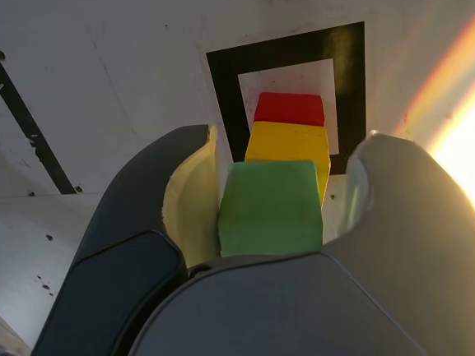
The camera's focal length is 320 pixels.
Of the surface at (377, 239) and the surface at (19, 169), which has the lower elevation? The surface at (19, 169)
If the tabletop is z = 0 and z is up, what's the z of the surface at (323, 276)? 172 mm
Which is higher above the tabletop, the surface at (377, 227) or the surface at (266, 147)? The surface at (377, 227)
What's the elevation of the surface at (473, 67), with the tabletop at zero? 0 mm
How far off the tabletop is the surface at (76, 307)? 184 mm
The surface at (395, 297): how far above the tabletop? 173 mm
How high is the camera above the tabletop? 212 mm
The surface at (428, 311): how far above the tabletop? 175 mm
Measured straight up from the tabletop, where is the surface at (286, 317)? 181 mm
